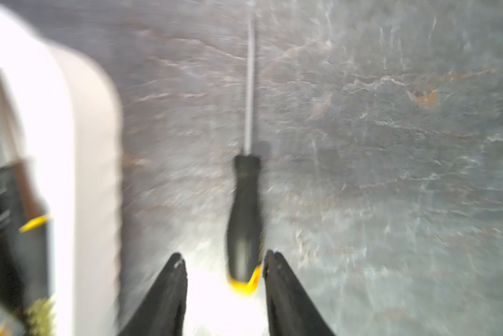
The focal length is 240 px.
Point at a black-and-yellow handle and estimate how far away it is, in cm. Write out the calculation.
Pixel: (244, 229)
Edge pixels: (228, 224), (262, 225)
Span in pixels = sqrt((262 - 228)**2 + (225 - 224)**2) = 34 px
Physical span ~ 2.3 cm
Distance = focal length * physical span / span in pixels = 240 * 2.3 / 34 = 16.2 cm
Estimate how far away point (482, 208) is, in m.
0.170
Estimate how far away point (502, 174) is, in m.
0.171
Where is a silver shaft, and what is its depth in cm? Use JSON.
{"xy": [251, 18], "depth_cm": 19.7}
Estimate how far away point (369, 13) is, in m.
0.189
